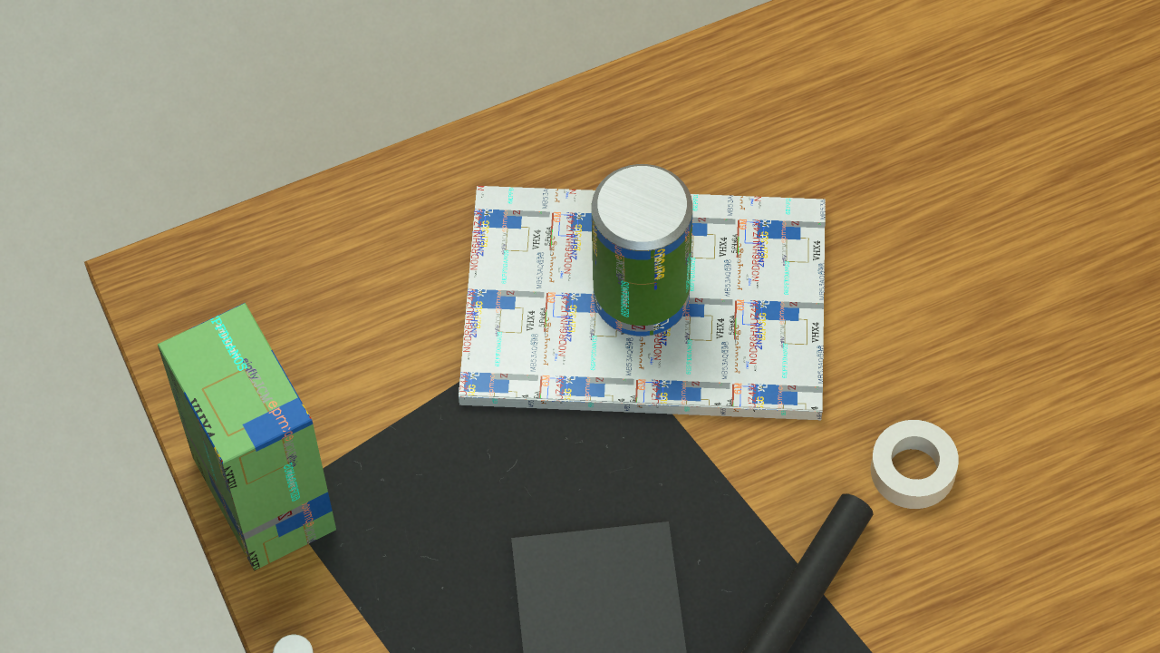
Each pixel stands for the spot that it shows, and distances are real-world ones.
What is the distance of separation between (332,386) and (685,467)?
0.813ft

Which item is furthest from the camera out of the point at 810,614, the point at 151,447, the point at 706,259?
the point at 151,447

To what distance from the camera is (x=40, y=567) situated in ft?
8.587

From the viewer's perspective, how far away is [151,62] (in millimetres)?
2903

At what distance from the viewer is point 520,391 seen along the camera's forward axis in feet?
6.039

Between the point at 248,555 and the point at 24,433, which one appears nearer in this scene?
the point at 248,555

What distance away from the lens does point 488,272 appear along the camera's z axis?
1886mm

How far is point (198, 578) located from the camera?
2609 mm

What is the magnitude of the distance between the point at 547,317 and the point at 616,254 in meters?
0.117

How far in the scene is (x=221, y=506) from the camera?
1798 millimetres

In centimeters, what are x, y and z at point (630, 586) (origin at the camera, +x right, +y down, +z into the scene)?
(3.3, 16.9, 177.7)

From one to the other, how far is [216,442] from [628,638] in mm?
301

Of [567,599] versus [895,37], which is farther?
[895,37]

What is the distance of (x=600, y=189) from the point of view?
1775mm

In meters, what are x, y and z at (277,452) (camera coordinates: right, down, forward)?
(-0.186, 0.077, 1.678)

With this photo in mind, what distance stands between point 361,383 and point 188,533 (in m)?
0.821

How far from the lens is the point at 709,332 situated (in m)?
1.860
